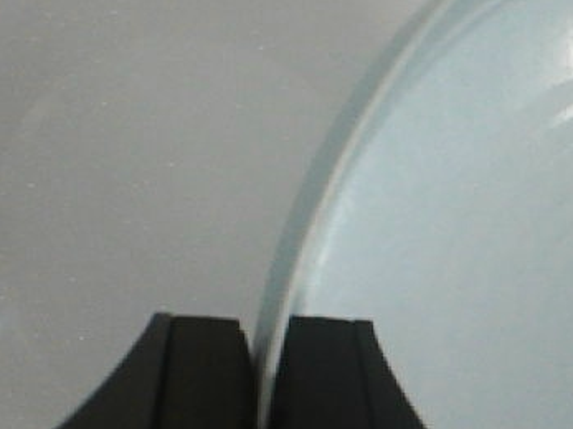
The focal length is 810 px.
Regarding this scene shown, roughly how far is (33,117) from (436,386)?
0.132 meters

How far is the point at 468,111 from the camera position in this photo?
144mm

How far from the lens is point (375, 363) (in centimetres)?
10.5

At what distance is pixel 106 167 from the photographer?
22.9 cm

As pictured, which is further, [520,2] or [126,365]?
[520,2]

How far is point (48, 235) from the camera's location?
0.223 m

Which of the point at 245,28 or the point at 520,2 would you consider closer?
the point at 520,2

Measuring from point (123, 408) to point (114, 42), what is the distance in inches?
6.22

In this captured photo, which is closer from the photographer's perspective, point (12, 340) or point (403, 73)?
point (403, 73)

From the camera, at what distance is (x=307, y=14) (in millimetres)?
254

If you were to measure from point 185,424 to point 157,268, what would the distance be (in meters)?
0.148

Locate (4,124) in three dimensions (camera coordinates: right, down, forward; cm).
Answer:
(-7.6, -2.4, 21.6)

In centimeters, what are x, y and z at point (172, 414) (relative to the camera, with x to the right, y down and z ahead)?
(-1.3, 2.3, 9.1)

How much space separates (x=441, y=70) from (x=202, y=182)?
11.3cm

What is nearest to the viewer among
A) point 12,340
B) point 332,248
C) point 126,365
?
point 126,365

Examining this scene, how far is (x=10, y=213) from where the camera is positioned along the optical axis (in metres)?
0.218

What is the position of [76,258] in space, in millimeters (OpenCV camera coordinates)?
(-59, 12, 227)

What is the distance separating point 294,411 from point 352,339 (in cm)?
2.0

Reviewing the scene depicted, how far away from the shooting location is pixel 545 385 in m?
0.161

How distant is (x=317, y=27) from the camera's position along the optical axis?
25.6cm

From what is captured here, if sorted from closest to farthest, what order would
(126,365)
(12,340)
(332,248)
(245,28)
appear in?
(126,365)
(332,248)
(12,340)
(245,28)

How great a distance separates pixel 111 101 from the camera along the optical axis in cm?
22.8

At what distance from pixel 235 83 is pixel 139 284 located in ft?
0.219
